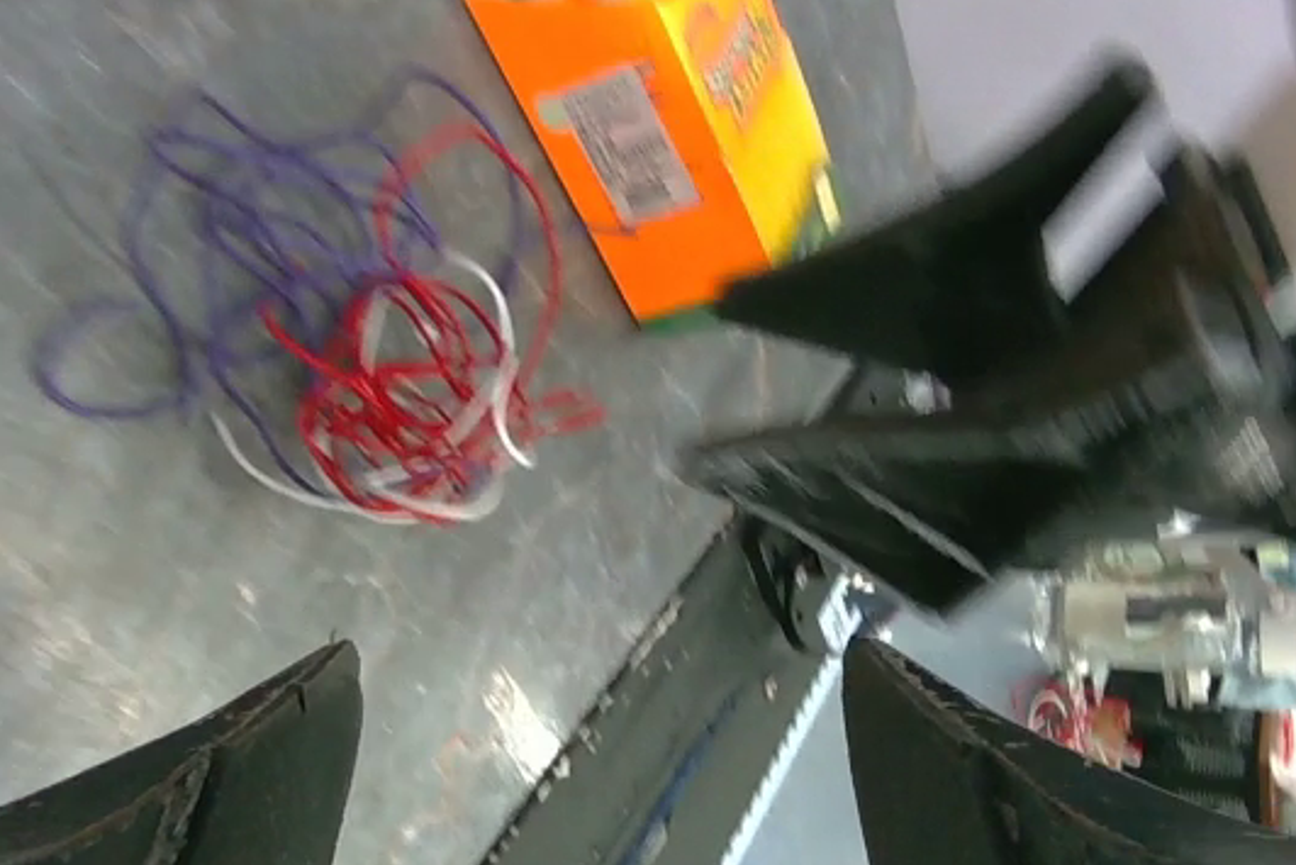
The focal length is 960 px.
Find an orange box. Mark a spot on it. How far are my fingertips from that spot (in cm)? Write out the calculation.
Where the fingertips would meet: at (596, 661), depth ≈ 14.9 cm
Orange box: at (649, 59), depth ≈ 29.0 cm
Ahead = object depth − fingertip depth = 29.0 − 14.9 = 14.1 cm
Right of the fingertips ≈ 1.4 cm
Down from the fingertips ≈ -16.5 cm
Distance = √(ahead² + right² + down²) = √(14.1² + 1.4² + (-16.5)²) = 21.7 cm
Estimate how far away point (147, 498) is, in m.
0.23
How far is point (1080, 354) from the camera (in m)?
0.20
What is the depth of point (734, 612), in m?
0.43
